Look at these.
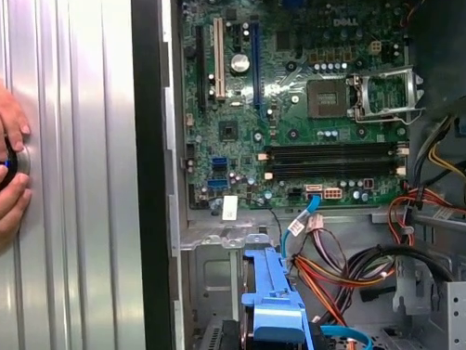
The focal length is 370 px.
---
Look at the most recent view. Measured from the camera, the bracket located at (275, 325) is 0.12 metres away.
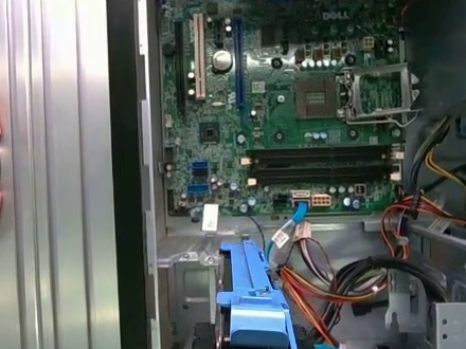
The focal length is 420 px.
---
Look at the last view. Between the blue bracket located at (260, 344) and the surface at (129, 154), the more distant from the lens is the surface at (129, 154).
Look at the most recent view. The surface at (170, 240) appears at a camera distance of 0.41 metres.
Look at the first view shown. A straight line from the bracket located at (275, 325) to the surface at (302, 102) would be 0.32 metres long.
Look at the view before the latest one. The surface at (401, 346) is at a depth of 0.37 metres.
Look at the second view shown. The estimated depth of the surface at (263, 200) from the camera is 0.43 metres.
